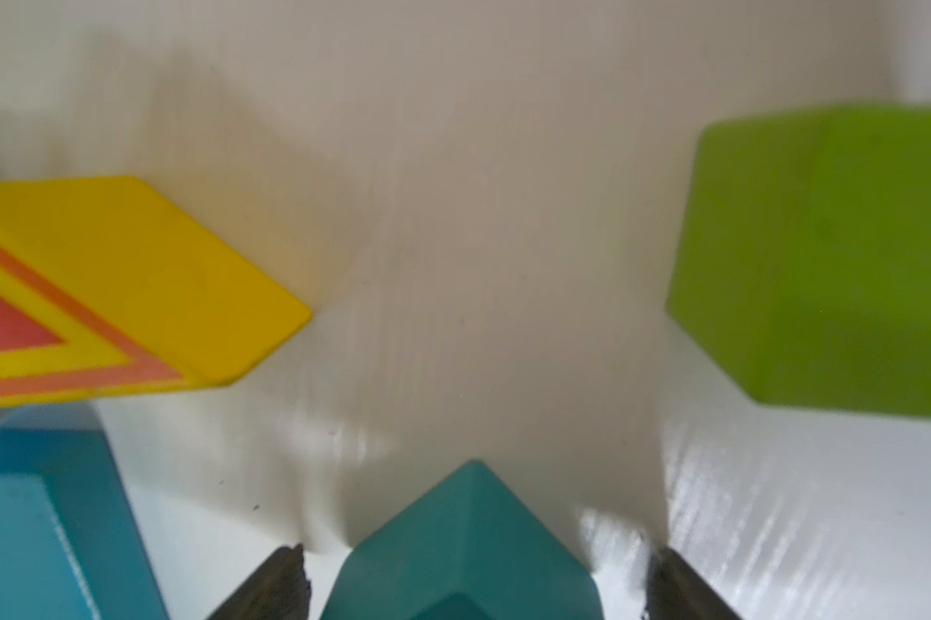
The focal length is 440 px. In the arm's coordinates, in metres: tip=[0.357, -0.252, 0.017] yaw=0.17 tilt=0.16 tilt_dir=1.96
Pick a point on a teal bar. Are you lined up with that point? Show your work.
Teal bar: at (36, 542)
Spot straight below the gripper: (477, 570)
Offset right in the image ≈ -0.089 m
Offset up in the image ≈ 0.010 m
Image right, in the arm's axes = (cos(yaw), sin(yaw)) = (cos(0.17), sin(0.17)) = (0.986, 0.169)
Image up, in the arm's axes = (-sin(yaw), cos(yaw)) = (-0.169, 0.986)
Move = offset right · image right + offset up · image up = -0.089 · (0.986, 0.169) + 0.010 · (-0.169, 0.986) = (-0.089, -0.005) m
Target = tip + move = (0.357, -0.252) + (-0.089, -0.005) = (0.268, -0.257) m
Distance to move = √((-0.089)² + (-0.005)²) = 0.089 m
Lined up (within 0.02 m)? 0.089 ≥ 0.02, so no
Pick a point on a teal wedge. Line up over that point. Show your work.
Teal wedge: at (459, 584)
Spot straight below the gripper: (477, 570)
Offset right in the image ≈ -0.002 m
Offset up in the image ≈ 0.021 m (as if seen from straight overhead; perspective puts the point's pixel below the landing spot)
Image right, in the arm's axes = (cos(yaw), sin(yaw)) = (cos(0.17), sin(0.17)) = (0.986, 0.169)
Image up, in the arm's axes = (-sin(yaw), cos(yaw)) = (-0.169, 0.986)
Move = offset right · image right + offset up · image up = -0.002 · (0.986, 0.169) + 0.021 · (-0.169, 0.986) = (-0.006, 0.020) m
Target = tip + move = (0.357, -0.252) + (-0.006, 0.020) = (0.351, -0.232) m
Distance to move = √((-0.006)² + 0.020²) = 0.021 m
Lined up to begin with (within 0.02 m)? 0.021 ≥ 0.02, so no
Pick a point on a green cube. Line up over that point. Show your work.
Green cube: at (880, 259)
Spot straight below the gripper: (477, 570)
Offset right in the image ≈ 0.041 m
Offset up in the image ≈ 0.069 m
Image right, in the arm's axes = (cos(yaw), sin(yaw)) = (cos(0.17), sin(0.17)) = (0.986, 0.169)
Image up, in the arm's axes = (-sin(yaw), cos(yaw)) = (-0.169, 0.986)
Move = offset right · image right + offset up · image up = 0.041 · (0.986, 0.169) + 0.069 · (-0.169, 0.986) = (0.029, 0.075) m
Target = tip + move = (0.357, -0.252) + (0.029, 0.075) = (0.386, -0.177) m
Distance to move = √(0.029² + 0.075²) = 0.080 m
Lined up to begin with (within 0.02 m)? 0.080 ≥ 0.02, so no
